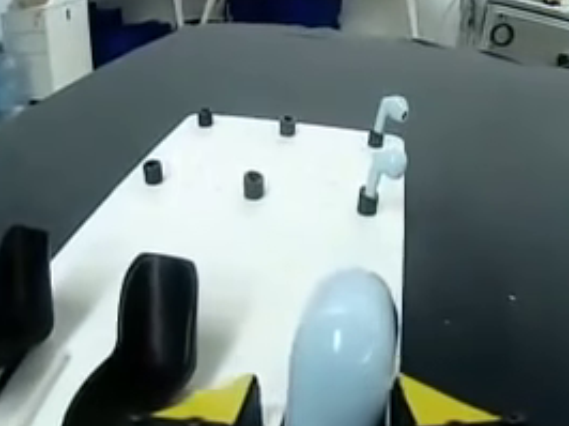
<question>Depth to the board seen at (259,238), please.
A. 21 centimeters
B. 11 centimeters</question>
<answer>A.</answer>
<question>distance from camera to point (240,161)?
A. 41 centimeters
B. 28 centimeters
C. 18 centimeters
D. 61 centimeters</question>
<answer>B.</answer>
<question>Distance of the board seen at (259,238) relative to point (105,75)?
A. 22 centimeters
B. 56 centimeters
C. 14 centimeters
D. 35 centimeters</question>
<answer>D.</answer>
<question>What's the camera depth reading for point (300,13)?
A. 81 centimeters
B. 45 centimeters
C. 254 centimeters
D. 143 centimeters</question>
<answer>C.</answer>
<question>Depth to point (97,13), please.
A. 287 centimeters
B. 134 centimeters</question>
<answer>A.</answer>
